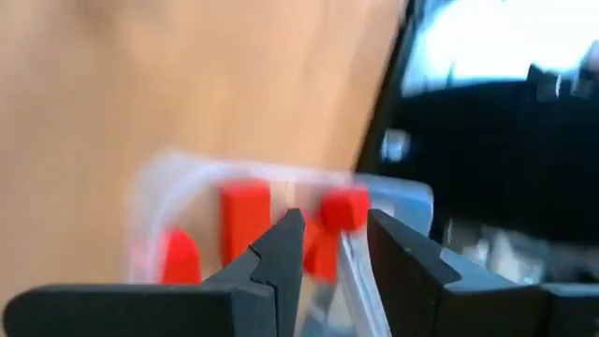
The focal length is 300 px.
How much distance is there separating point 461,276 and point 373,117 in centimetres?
25.7

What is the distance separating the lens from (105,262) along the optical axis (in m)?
0.17

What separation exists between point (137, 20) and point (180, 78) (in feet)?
0.11

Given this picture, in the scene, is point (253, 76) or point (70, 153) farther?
point (253, 76)

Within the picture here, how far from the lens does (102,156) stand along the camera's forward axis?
0.15m

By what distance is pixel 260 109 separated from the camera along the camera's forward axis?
213 mm

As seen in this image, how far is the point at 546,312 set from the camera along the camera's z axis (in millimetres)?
35

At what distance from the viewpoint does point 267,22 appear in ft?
0.65

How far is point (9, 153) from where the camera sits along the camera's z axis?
0.13 meters

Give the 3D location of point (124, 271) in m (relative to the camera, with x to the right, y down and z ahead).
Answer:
(-0.103, 0.057, 0.174)

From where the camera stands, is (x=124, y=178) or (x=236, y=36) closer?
(x=124, y=178)

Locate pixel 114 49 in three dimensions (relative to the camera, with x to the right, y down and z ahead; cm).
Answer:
(-9.1, -6.0, 14.6)

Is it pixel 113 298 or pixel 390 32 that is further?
pixel 390 32

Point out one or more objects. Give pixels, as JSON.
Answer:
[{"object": "red block", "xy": [343, 208]}]

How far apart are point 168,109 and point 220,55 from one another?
0.04 metres

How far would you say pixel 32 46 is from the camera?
0.415ft

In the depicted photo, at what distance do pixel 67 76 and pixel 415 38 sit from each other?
30.2 cm

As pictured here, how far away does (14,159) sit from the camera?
131 millimetres
